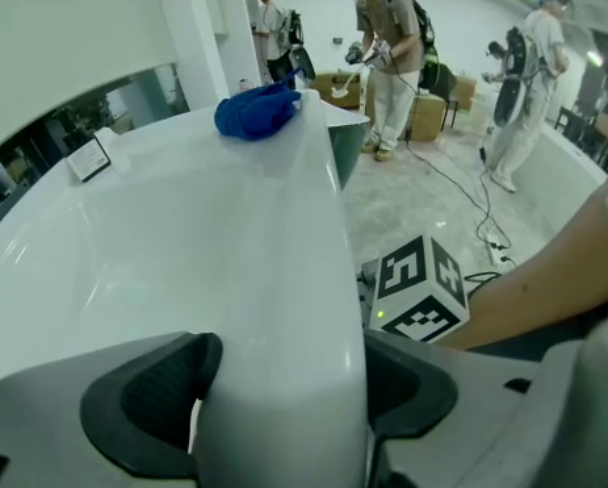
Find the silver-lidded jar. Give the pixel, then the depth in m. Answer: not in the image
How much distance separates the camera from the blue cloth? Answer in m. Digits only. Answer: 0.19
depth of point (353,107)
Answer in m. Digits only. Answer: 2.57
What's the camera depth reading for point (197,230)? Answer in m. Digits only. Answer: 0.17
